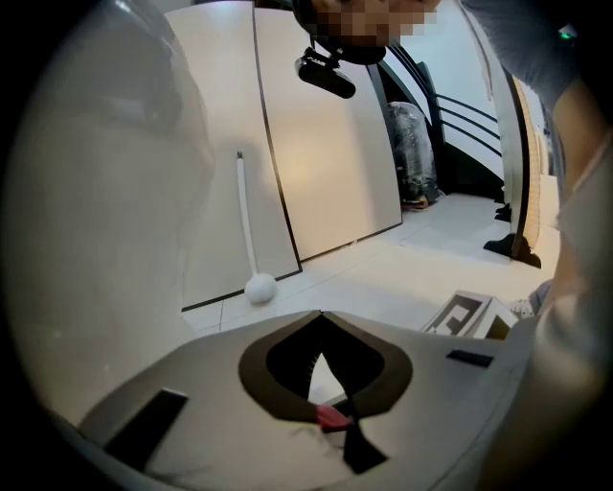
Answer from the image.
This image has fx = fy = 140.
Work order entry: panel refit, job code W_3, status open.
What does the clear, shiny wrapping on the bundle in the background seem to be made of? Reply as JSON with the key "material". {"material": "plastic"}
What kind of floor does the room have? The room has a light-coloured, smooth tiled floor.
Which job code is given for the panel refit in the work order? The job code is W_3.
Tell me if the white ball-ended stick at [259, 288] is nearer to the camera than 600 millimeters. Yes.
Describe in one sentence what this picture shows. A fisheye view of an indoor space shows a pale stick with a rounded end leaning against light panels, with a person partly visible at the right and a grey surface with a dark-rimmed opening in front.
